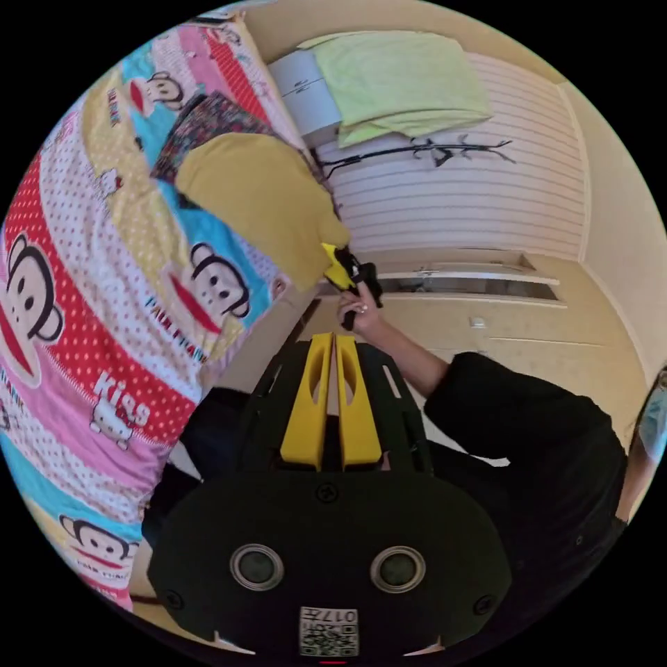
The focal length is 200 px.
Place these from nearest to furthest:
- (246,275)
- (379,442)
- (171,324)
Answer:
(379,442) < (171,324) < (246,275)

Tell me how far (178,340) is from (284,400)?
0.970 feet

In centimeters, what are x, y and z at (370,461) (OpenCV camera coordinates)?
(1.2, 4.3, 6.1)

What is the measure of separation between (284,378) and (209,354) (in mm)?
303

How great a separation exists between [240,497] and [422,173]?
1.757 m

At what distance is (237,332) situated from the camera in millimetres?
384

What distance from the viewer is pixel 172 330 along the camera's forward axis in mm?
248

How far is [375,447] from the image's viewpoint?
6.4 centimetres

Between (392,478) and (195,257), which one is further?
(195,257)

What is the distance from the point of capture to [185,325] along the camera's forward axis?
10.56 inches

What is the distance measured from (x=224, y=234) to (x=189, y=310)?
6.46 inches

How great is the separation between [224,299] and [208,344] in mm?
95

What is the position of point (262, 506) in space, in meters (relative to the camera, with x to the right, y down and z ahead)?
(-0.021, 0.047, 0.041)

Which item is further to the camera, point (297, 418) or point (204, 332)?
point (204, 332)

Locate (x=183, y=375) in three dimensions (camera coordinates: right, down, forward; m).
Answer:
(-0.250, 0.057, 0.257)

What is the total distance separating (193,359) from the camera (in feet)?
0.914

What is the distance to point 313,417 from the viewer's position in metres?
0.074

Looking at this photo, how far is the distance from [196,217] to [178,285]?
0.128 metres

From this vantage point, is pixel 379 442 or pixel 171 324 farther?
pixel 171 324

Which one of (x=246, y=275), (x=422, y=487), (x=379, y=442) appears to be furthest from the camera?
(x=246, y=275)

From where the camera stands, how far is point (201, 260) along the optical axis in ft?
0.938

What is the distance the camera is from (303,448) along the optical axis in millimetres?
64

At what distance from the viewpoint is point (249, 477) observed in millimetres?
48
